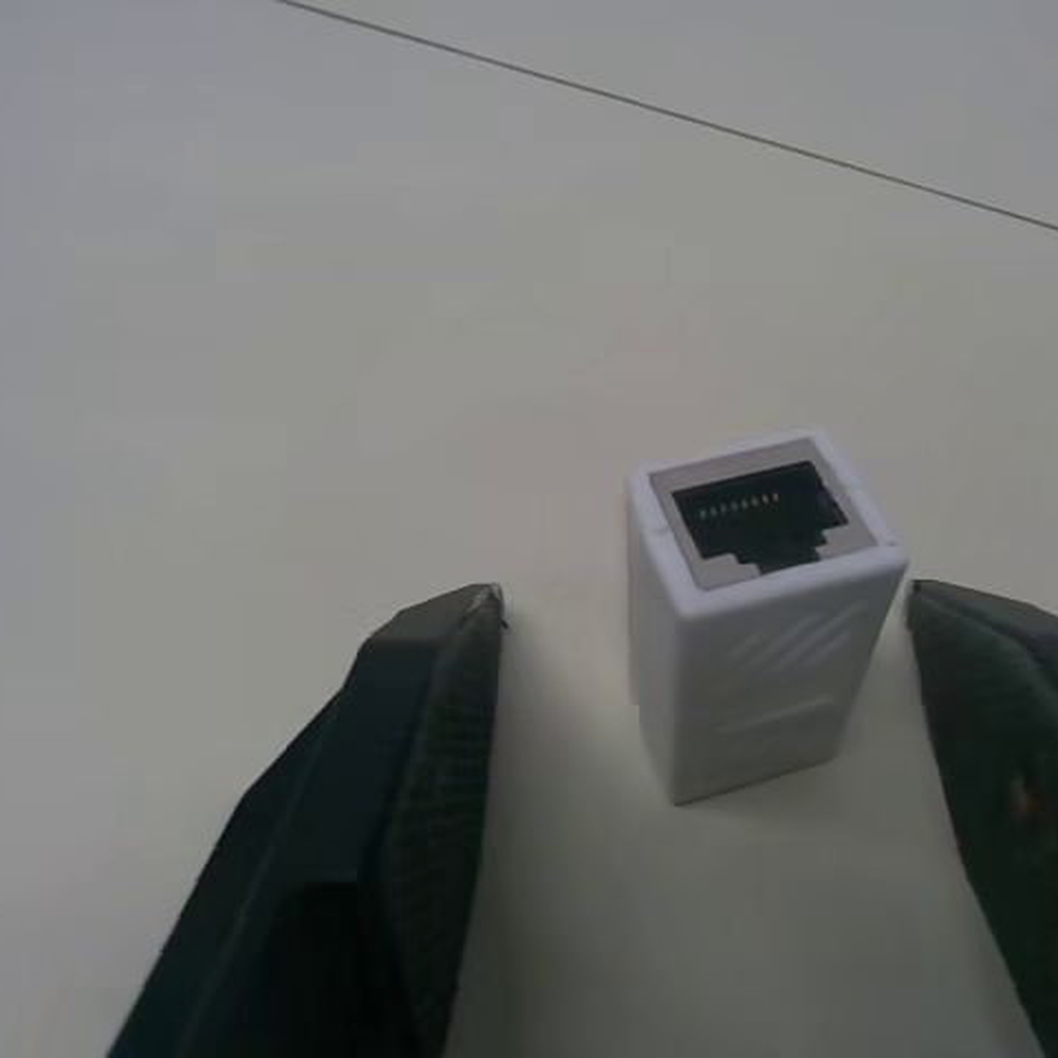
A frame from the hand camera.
(1) Could you tell me the width of the white coupler? Measure in cm.
Solution: 2.7
